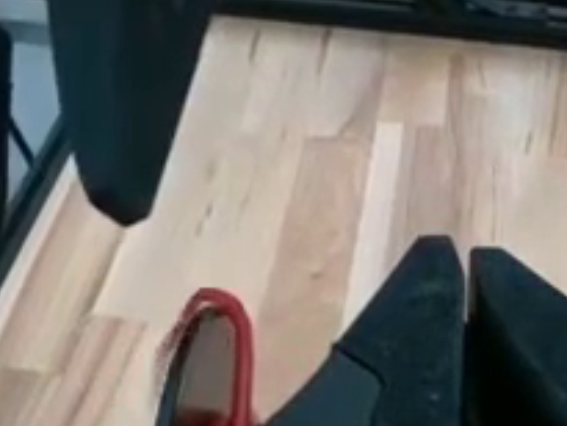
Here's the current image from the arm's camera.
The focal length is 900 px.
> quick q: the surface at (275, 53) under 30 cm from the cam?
no
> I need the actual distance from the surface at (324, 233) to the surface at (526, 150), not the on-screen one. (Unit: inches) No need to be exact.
roughly 6 in
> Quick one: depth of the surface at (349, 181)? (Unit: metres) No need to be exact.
roughly 0.55 m
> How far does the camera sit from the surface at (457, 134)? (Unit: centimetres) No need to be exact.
roughly 57 cm
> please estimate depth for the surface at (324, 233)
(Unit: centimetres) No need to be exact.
roughly 52 cm
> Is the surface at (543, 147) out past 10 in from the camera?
yes
